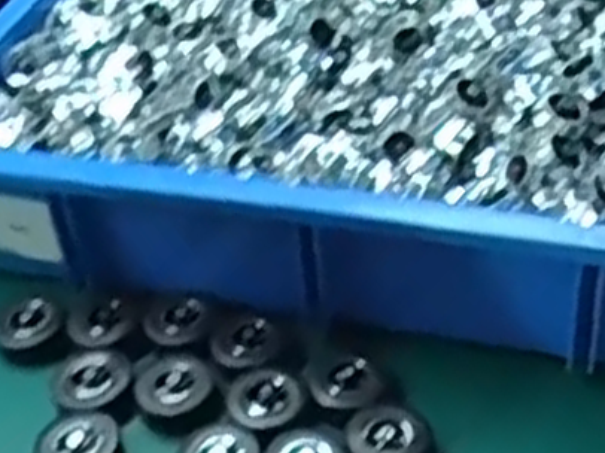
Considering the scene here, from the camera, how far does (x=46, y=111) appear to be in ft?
1.885

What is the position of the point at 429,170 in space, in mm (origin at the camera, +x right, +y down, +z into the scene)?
(59, -26, 514)

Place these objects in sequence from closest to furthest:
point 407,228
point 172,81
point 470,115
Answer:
point 407,228 < point 470,115 < point 172,81

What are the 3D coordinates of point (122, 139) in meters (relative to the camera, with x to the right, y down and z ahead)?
(-0.086, -0.042, 0.545)

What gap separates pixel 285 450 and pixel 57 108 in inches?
8.36

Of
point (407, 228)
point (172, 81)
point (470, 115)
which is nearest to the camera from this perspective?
point (407, 228)

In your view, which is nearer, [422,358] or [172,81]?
[422,358]

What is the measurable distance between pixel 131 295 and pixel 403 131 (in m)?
0.159

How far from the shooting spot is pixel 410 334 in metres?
0.538

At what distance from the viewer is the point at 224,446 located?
0.497m

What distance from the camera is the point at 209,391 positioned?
526 mm

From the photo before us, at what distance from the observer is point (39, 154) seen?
0.547m

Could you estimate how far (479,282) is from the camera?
0.497 meters

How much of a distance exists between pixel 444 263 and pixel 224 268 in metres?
0.111

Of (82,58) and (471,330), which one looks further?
(82,58)

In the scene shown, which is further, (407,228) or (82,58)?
(82,58)

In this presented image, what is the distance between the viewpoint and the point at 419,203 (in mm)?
494

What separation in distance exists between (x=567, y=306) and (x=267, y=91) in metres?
0.195

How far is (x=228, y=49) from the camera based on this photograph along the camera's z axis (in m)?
0.598

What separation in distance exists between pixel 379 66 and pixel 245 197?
4.77 inches

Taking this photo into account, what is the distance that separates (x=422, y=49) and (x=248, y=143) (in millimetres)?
104

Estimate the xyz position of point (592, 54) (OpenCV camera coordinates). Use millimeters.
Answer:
(138, -82, 524)

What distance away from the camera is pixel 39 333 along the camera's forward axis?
1.838ft
